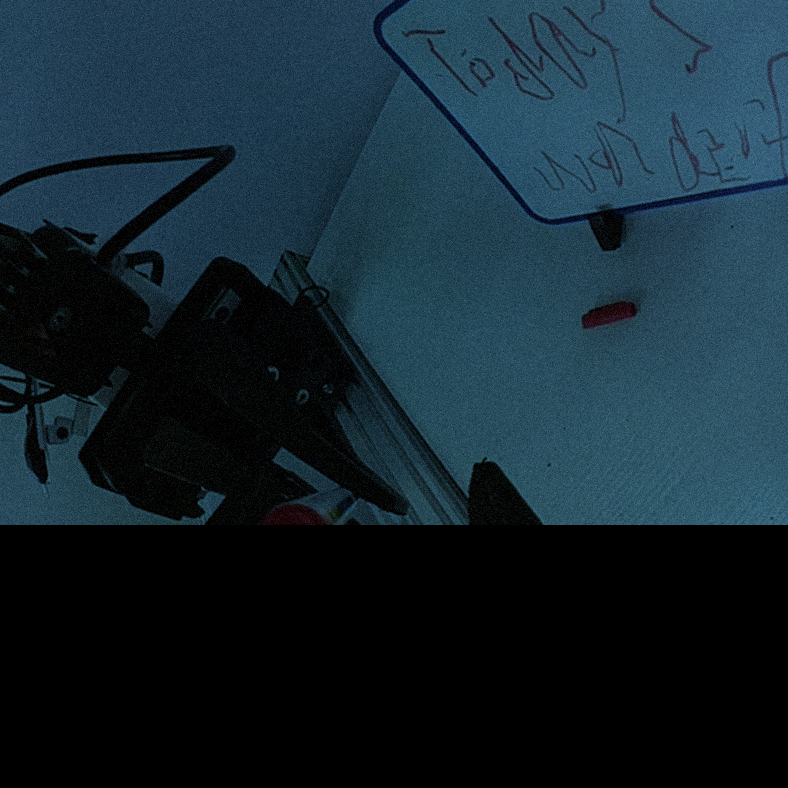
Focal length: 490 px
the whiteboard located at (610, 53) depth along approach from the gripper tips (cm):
19.1
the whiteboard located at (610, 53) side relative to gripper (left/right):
right
